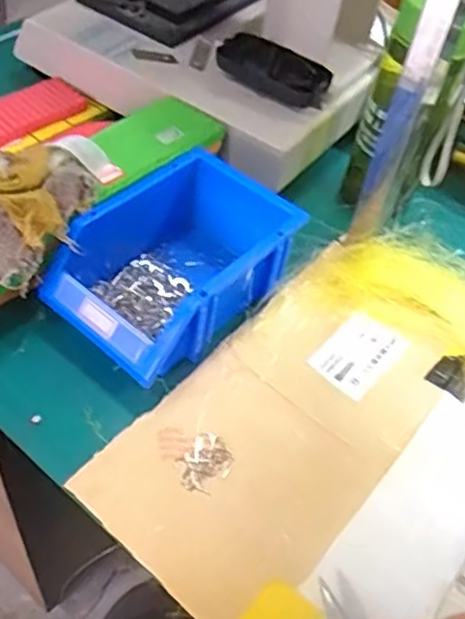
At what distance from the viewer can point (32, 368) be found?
1.581 ft

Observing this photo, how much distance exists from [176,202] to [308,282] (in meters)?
0.132

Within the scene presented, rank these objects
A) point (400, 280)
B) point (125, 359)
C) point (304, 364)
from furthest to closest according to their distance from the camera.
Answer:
point (400, 280) > point (304, 364) > point (125, 359)

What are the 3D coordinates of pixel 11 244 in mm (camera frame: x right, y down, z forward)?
(-155, -45, 447)

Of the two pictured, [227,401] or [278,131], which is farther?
[278,131]

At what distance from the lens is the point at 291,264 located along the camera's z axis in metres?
0.551

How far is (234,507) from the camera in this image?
430 mm

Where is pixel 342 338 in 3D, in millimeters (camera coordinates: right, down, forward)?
(88, 23, 530)

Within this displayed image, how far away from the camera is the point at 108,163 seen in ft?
1.724

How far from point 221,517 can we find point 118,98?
0.466m

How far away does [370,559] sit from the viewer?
0.417m

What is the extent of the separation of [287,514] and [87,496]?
13.2cm

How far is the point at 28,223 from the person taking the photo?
44.9cm

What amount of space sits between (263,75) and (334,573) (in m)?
0.437

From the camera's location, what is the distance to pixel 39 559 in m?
1.051

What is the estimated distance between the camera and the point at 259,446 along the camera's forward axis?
0.458m

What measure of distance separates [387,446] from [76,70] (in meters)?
0.494

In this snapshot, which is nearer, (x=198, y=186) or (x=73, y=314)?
(x=73, y=314)

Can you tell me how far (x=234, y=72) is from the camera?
62.8 cm

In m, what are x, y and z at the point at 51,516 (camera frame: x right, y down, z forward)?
(-0.301, 0.344, 1.062)

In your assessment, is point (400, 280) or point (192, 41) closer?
point (400, 280)

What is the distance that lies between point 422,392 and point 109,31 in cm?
48.4

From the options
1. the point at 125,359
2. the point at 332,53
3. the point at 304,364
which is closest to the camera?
the point at 125,359
